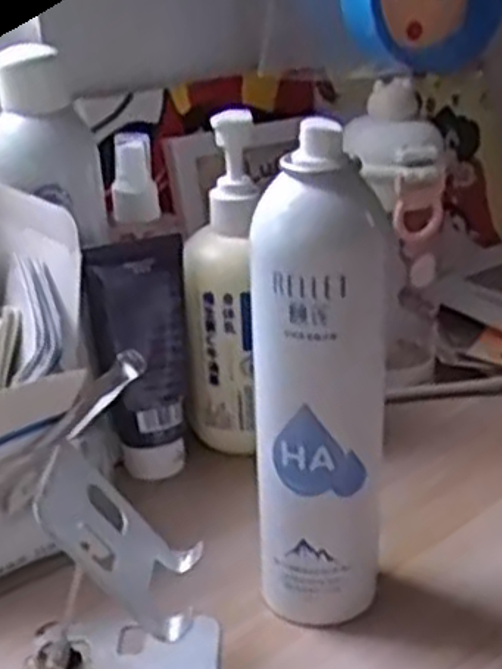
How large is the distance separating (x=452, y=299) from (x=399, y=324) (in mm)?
52

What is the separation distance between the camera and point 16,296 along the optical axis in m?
0.512

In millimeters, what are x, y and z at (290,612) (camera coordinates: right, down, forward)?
(19, 137, 461)

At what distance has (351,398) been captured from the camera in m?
0.413

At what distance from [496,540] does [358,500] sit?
126 millimetres

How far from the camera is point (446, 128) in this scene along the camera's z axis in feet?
2.723

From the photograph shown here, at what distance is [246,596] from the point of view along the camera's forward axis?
49.1cm

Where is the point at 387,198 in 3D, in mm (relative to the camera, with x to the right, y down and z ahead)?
(86, -83, 615)

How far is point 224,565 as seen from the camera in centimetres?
52.2

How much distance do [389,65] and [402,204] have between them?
8.3 cm

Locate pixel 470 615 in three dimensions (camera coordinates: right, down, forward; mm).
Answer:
(110, 140, 465)

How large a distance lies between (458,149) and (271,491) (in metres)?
0.486

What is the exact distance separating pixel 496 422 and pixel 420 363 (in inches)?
2.91

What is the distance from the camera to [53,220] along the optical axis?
49.5cm

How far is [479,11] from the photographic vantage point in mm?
615

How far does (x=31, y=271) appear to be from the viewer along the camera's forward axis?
1.657 ft

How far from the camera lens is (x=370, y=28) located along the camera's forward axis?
0.559 m

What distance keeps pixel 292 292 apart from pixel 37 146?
0.209 meters
